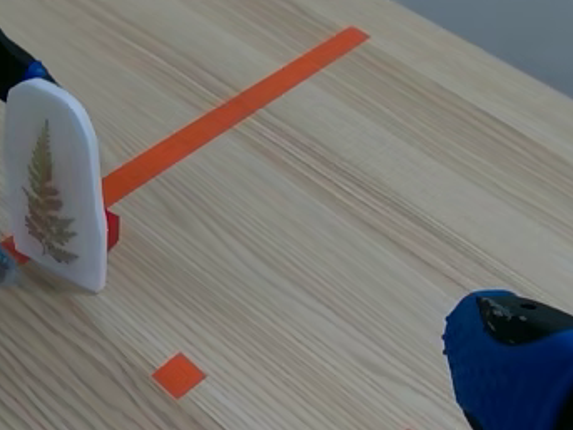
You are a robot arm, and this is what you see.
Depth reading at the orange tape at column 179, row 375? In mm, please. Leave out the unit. 323
